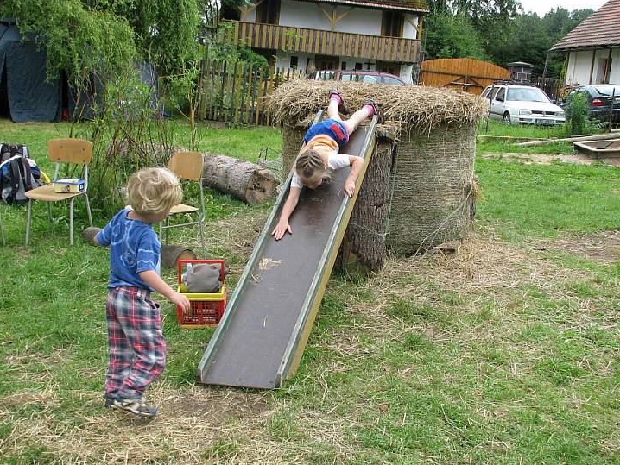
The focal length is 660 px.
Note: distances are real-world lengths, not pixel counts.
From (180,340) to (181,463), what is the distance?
62.2 inches

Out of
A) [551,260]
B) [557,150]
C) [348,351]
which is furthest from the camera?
[557,150]

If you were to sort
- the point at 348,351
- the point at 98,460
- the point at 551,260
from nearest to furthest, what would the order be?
the point at 98,460, the point at 348,351, the point at 551,260

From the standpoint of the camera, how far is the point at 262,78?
1730 centimetres

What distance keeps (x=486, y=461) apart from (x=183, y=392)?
177cm

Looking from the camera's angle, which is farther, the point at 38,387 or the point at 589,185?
the point at 589,185

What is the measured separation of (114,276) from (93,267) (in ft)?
9.09

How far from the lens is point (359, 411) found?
3.81m

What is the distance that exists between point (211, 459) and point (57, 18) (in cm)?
1439

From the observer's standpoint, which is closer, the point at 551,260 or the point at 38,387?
the point at 38,387

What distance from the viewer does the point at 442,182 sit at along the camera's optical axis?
6748mm

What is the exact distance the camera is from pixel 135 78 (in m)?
7.74

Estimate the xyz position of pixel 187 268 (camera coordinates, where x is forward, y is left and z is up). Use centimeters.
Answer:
(523, 96, -29)

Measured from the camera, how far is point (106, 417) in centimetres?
363

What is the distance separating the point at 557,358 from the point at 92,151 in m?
5.50

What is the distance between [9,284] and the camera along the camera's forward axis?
5.60 meters

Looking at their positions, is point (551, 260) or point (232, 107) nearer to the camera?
point (551, 260)

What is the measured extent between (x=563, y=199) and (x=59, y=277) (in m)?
7.44

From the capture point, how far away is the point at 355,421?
3702mm

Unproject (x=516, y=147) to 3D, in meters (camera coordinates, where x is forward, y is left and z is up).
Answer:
(15.40, -4.83, 2.00)

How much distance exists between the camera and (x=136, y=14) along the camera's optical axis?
1710 centimetres

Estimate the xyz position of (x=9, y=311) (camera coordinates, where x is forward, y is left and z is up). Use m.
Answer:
(5.06, 2.29, -0.61)

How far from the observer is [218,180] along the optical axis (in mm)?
8990
